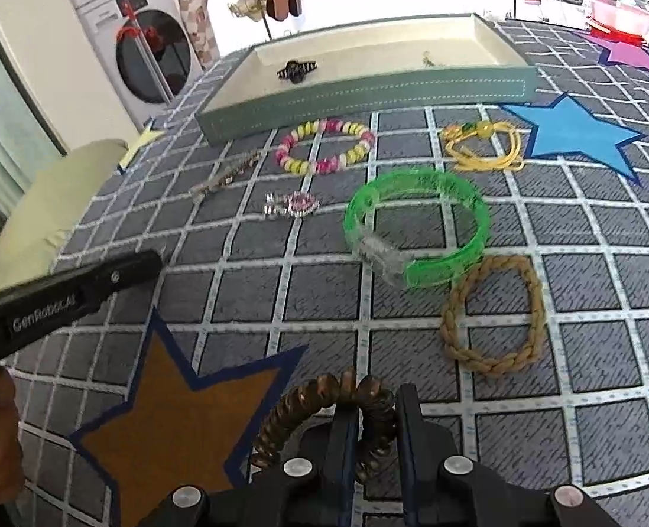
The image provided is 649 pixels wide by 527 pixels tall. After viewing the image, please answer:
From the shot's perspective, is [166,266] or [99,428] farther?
[166,266]

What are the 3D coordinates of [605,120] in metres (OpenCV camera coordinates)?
(0.229, -0.132, 0.222)

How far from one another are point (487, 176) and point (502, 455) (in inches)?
6.32

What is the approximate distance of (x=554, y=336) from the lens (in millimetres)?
132

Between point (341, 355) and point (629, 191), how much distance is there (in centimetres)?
20.8

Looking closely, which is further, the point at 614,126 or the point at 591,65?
the point at 591,65

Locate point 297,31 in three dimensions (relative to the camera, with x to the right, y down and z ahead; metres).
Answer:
(-0.194, -1.289, 1.713)

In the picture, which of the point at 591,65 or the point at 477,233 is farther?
the point at 591,65

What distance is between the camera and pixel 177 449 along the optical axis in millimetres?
144

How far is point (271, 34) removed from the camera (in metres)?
1.724

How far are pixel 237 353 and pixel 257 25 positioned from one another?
6.850 feet

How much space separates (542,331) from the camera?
0.428 feet

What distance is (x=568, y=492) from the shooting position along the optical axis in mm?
51

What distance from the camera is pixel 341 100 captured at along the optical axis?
27.4 centimetres

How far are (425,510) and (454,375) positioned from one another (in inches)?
3.33

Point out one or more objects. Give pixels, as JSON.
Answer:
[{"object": "tan braided rope bracelet", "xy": [493, 316]}, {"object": "brown coiled spiral hair tie", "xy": [319, 399]}]

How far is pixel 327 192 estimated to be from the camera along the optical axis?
22.6cm

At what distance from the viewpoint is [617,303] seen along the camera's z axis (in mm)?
131
